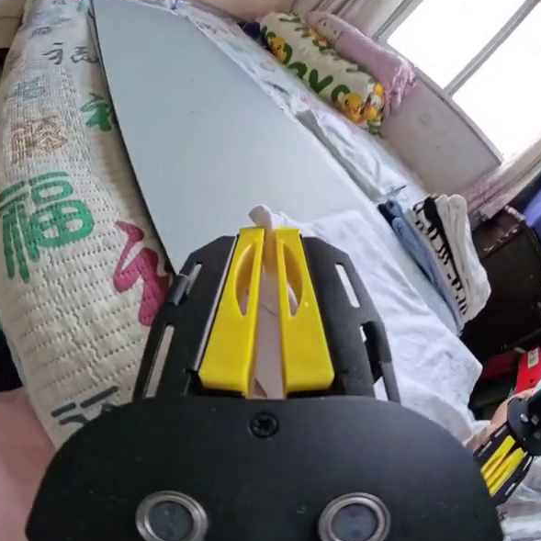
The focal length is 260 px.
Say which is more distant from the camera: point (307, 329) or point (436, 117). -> Point (436, 117) is the more distant one.
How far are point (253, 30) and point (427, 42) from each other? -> My estimate is 1.62 meters.
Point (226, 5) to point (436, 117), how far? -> Roughly 2.06 meters.
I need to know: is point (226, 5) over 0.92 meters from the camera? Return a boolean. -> True
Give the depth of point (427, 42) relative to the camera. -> Roughly 1.45 meters from the viewpoint.
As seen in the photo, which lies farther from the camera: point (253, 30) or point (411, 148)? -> It would be point (411, 148).
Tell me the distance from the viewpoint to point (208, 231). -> About 0.29 meters from the camera.
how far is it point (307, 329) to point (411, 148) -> Roughly 2.30 meters in a straight line.
